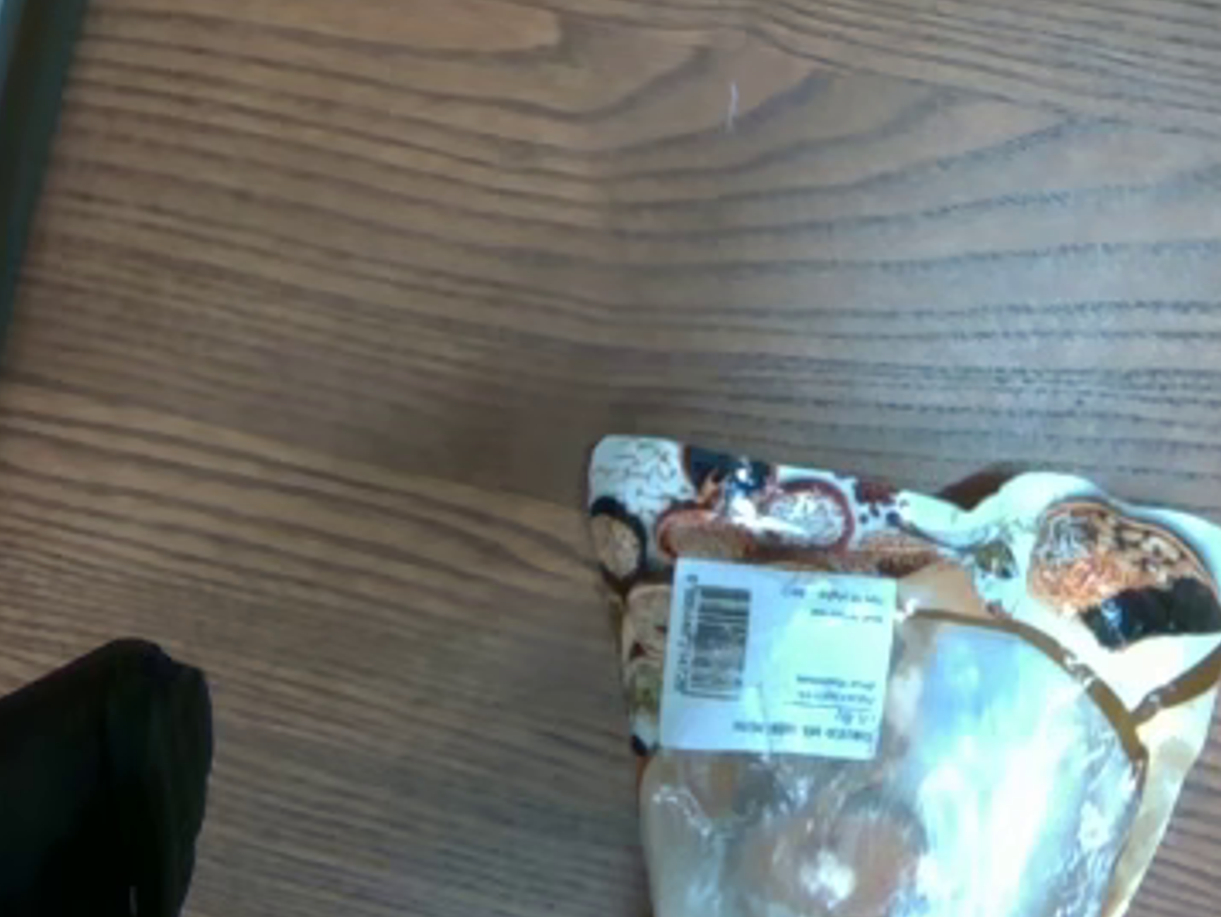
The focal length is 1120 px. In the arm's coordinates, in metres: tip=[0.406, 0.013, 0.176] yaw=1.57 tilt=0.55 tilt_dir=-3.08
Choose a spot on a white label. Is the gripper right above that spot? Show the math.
White label: pixel (781, 634)
Going straight down, the gripper lands at: (746, 527)
Gap right in the image ≈ 0.008 m
Gap up in the image ≈ -0.022 m
Image right, in the arm's axes = (cos(yaw), sin(yaw)) = (cos(1.57), sin(1.57)) = (0.001, 1.000)
Image up, in the arm's axes = (-sin(yaw), cos(yaw)) = (-1.000, 0.001)
Move = gap right × image right + gap up × image up = 0.008 × (0.001, 1.000) + (-0.022) × (-1.000, 0.001) = (0.022, 0.008) m
Goal = tip + move = (0.406, 0.013) + (0.022, 0.008) = (0.428, 0.021) m
Length of the move = √(0.022² + 0.008²) = 0.023 m
Lined up (within 0.02 m)? 0.023 ≥ 0.02, so no
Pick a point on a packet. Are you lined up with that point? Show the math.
Packet: pixel (918, 668)
Going straight down, the gripper lands at: (746, 527)
Gap right in the image ≈ 0.038 m
Gap up in the image ≈ -0.030 m
Image right, in the arm's axes = (cos(yaw), sin(yaw)) = (cos(1.57), sin(1.57)) = (0.001, 1.000)
Image up, in the arm's axes = (-sin(yaw), cos(yaw)) = (-1.000, 0.001)
Move = gap right × image right + gap up × image up = 0.038 × (0.001, 1.000) + (-0.030) × (-1.000, 0.001) = (0.030, 0.038) m
Goal = tip + move = (0.406, 0.013) + (0.030, 0.038) = (0.436, 0.051) m
Length of the move = √(0.030² + 0.038²) = 0.048 m
Lined up (within 0.02 m)? 0.048 ≥ 0.02, so no
